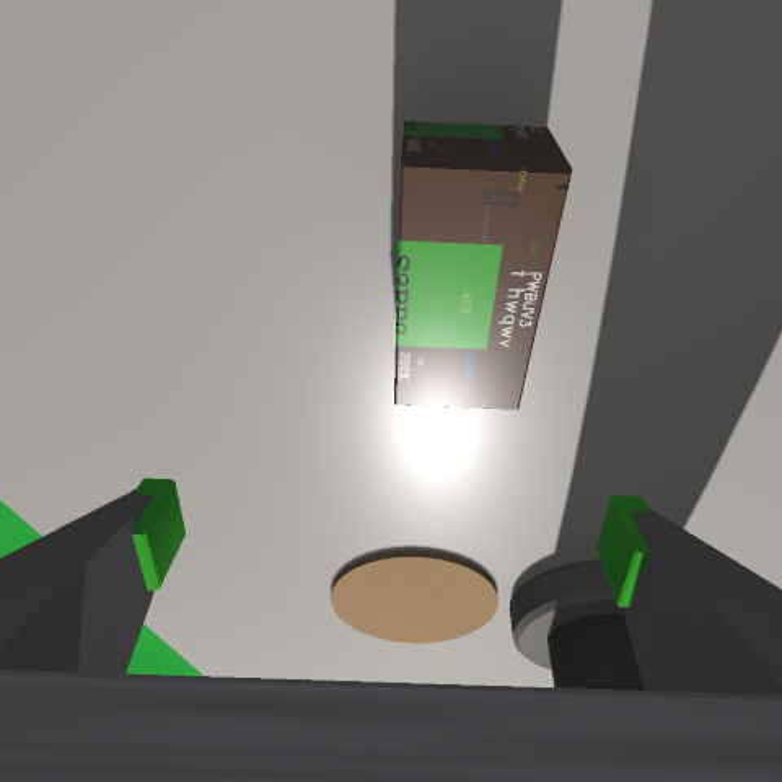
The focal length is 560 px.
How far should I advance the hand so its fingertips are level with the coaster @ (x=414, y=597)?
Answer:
12.5 cm
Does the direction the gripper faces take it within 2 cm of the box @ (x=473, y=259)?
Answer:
No
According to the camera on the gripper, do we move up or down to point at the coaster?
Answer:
Down
